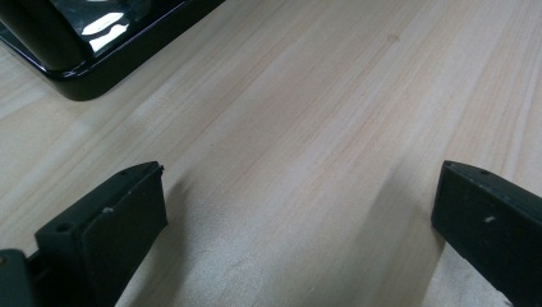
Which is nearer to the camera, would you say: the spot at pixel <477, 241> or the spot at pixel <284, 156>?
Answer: The spot at pixel <477, 241>.
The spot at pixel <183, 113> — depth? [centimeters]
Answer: 11.6 cm.
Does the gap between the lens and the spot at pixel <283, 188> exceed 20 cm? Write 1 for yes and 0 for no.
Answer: 0
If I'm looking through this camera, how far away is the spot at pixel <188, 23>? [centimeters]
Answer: 13.6 cm.
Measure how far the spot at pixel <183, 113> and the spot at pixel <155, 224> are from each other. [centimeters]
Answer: 5.3 cm.
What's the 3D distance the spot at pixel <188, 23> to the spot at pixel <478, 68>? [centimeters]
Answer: 14.2 cm.
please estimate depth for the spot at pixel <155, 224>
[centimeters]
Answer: 7.7 cm.
